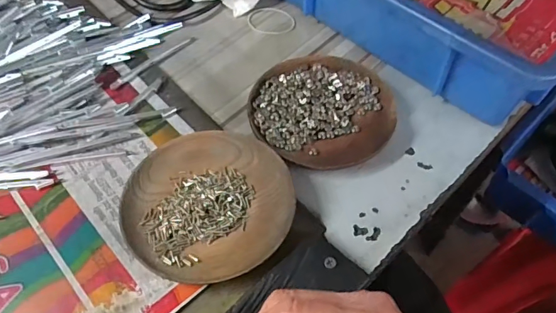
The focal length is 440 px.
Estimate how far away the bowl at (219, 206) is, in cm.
31.0
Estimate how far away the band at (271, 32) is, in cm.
44.1
